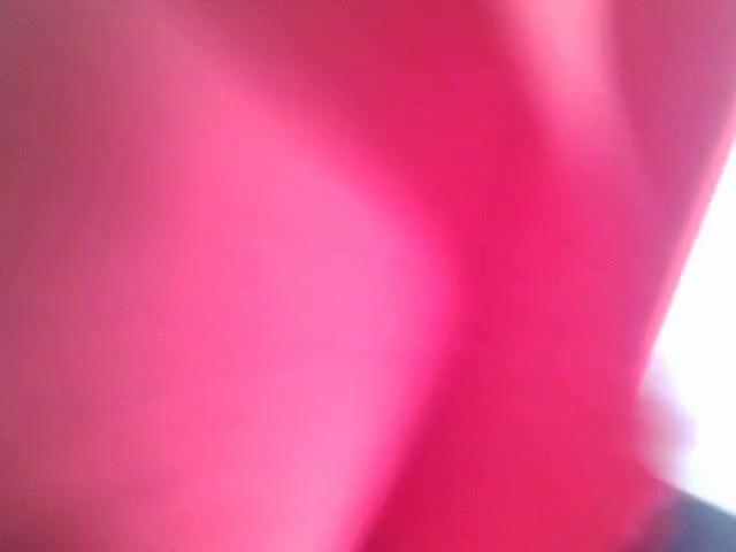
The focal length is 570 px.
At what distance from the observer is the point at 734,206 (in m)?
0.14
